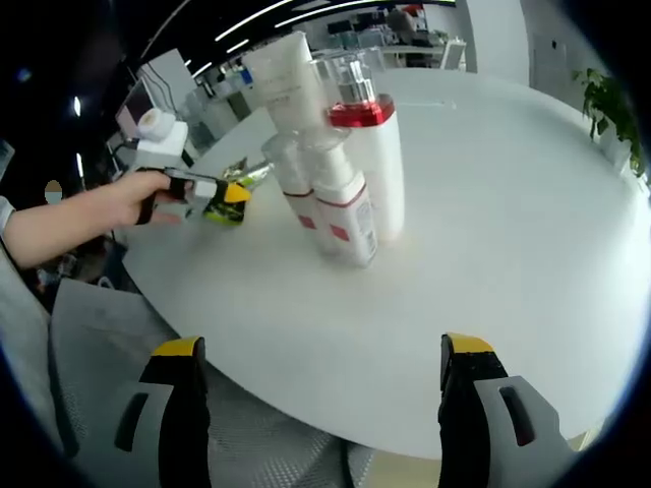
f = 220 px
lens-to-surface at 200,334 distance: 8 inches
depth to the white tube seen at 280,76: 4 inches
depth reading for the surface at 301,394: 6 inches
distance camera to the surface at 216,350: 7 inches
